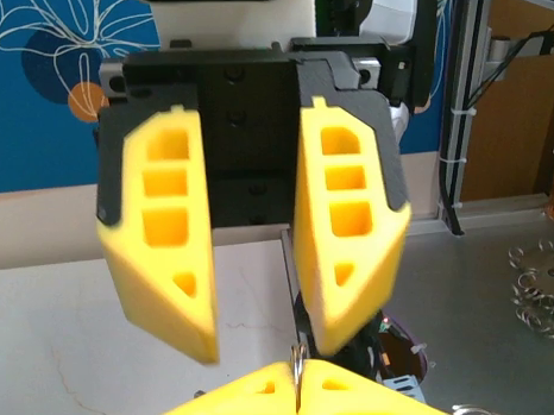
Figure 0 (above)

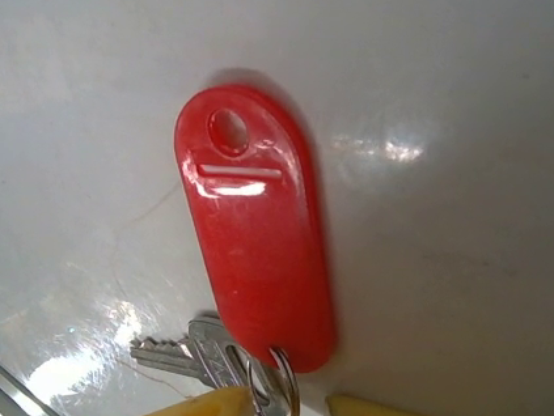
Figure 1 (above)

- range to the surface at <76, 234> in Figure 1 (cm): 12.1
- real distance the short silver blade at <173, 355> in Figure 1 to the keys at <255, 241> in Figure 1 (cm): 5.4
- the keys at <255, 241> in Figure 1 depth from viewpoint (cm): 7.5
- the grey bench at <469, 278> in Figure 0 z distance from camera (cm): 68.8
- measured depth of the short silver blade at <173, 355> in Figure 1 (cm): 11.6
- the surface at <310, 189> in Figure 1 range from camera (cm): 6.7
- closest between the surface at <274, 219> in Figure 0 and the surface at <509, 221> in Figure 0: surface at <274, 219> in Figure 0
